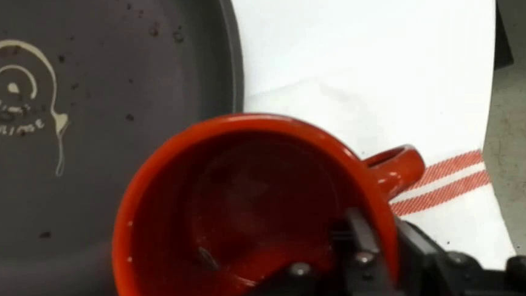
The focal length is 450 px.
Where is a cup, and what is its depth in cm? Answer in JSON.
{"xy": [242, 192], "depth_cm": 20.7}
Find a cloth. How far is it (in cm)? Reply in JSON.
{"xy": [369, 41], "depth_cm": 28.6}
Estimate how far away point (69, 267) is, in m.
0.298
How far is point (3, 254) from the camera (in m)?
0.302
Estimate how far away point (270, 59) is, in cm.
28.9
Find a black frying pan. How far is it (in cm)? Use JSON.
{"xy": [66, 62], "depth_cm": 28.7}
